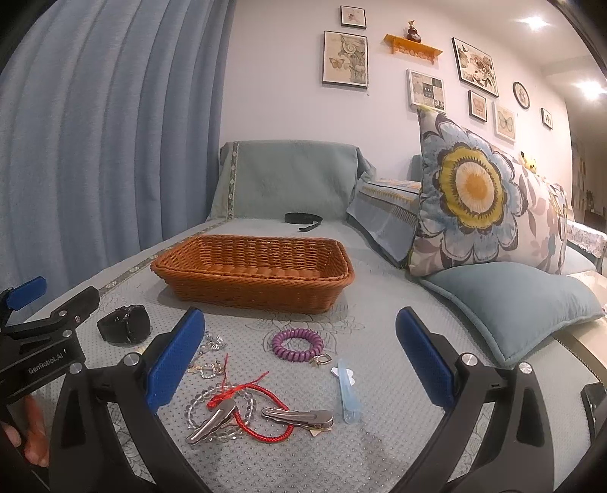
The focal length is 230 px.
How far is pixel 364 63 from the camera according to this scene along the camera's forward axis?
1141mm

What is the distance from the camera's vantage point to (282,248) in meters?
0.441

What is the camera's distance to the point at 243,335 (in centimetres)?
25.6

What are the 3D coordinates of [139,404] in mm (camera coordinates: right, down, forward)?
(-45, 44, 42)

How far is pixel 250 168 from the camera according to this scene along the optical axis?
1.211 m

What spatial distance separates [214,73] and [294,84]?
1.655ft

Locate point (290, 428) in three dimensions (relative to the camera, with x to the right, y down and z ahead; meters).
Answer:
(-0.009, 0.138, 0.138)

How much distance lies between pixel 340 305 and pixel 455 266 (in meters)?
0.259

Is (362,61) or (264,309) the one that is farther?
(362,61)

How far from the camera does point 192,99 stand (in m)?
0.912

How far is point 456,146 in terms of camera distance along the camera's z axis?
1.212 ft

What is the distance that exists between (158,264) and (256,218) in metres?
0.923

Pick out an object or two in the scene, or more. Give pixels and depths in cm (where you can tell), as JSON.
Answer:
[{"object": "springy purple coil band", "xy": [298, 343]}, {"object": "red cord", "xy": [262, 425]}, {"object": "basket", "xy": [254, 288], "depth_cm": 28.3}]

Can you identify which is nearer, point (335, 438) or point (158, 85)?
point (335, 438)

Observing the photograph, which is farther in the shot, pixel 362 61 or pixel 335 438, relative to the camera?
pixel 362 61

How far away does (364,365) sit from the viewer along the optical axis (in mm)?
215

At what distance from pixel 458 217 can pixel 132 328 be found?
54.4 cm

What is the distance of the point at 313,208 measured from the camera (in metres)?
1.206
